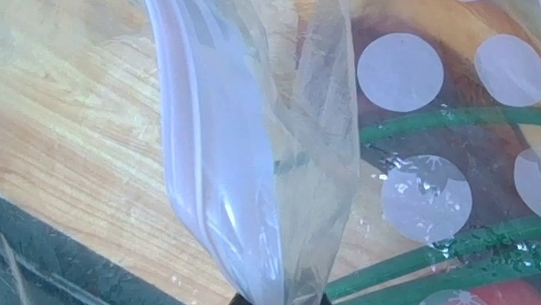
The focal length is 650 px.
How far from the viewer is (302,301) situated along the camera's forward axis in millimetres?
112

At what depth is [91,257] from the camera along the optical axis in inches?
14.76

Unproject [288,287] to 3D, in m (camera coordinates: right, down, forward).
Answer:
(0.003, 0.022, 0.104)

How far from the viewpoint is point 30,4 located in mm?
356

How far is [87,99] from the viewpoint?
357 millimetres

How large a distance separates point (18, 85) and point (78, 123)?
0.041 metres

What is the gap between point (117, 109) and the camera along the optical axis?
35.3 centimetres

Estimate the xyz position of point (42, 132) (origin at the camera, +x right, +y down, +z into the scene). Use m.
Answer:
(-0.128, -0.011, 0.368)

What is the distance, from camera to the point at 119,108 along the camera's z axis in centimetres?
35.3

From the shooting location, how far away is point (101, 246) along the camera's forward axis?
372 millimetres

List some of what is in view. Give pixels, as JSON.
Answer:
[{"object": "clear pink-dotted zip-top bag", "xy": [492, 70]}]

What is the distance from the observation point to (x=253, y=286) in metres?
0.102

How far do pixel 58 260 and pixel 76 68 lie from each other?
113 millimetres
